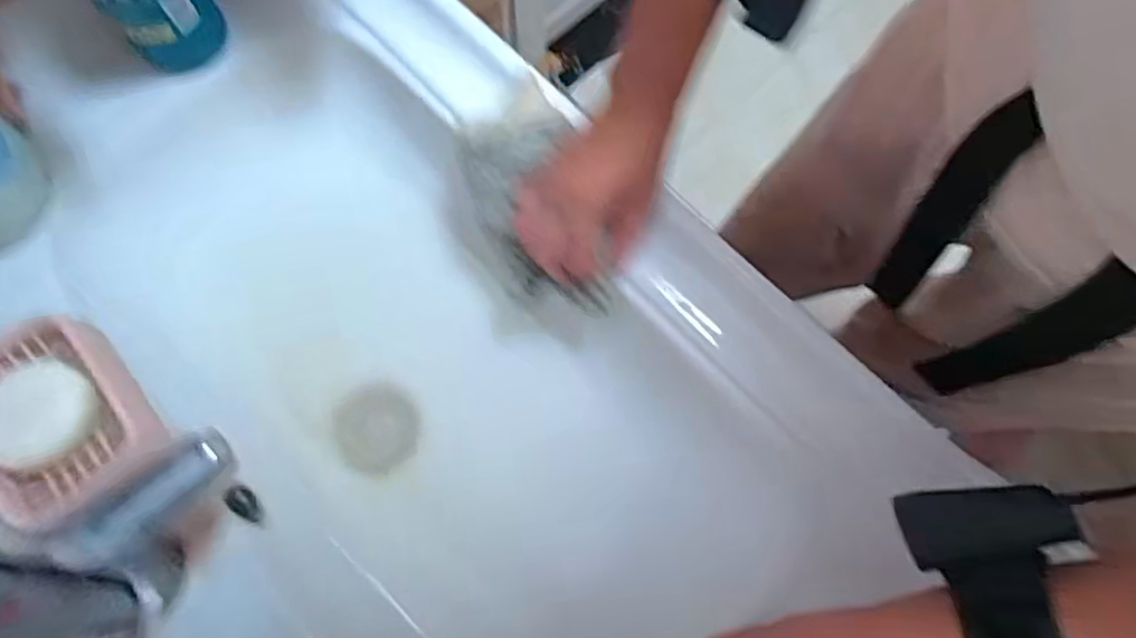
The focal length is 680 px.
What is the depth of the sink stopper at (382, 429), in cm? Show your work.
Endpoints: (377, 382), (377, 476)
Physical span ≈ 8.0 cm
Apparent span = 476 - 382 = 94 px
Depth = focal length * physical span / apparent span = 680 * 8.0 / 94 = 57.9 cm
